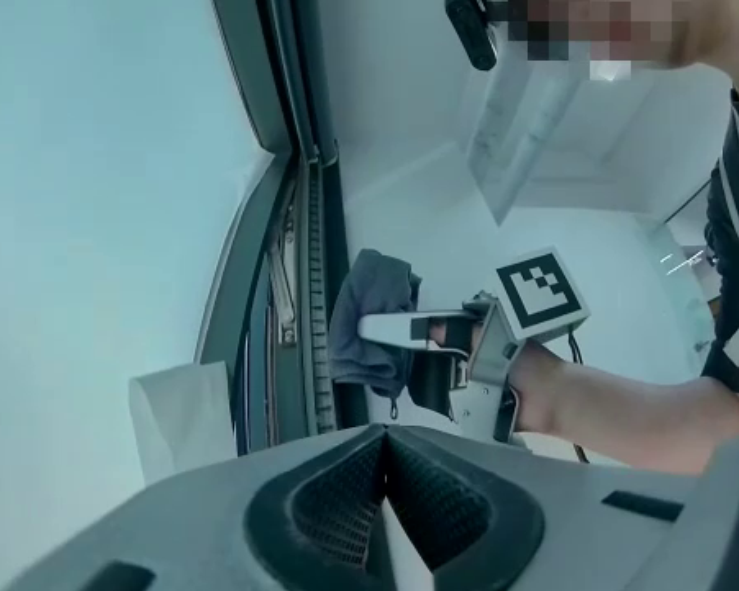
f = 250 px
**Question:** How much is the distance from pixel (172, 156) to pixel (340, 118), in centimeters? Round it. Write numbers in words.
**Answer:** Thirty-six centimetres

**Question:** Relative to the camera, is pixel (341, 157) nearer than pixel (377, 482)? Reply YES or NO.
**Answer:** NO

**Question:** Which one is closer up, pixel (187, 143) or pixel (340, 118)?
**Answer:** Pixel (187, 143)

